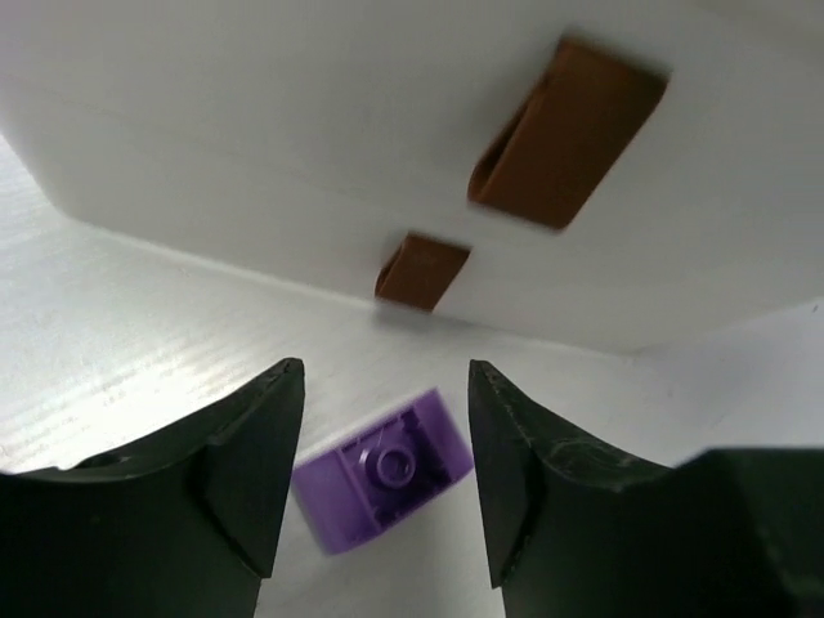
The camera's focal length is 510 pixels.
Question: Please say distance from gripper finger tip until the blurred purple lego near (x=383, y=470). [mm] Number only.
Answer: 40

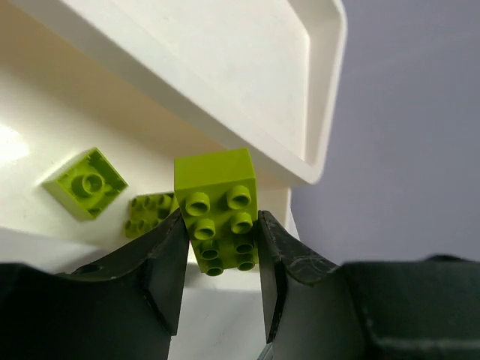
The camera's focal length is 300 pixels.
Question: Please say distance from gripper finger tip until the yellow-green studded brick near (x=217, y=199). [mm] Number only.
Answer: 32

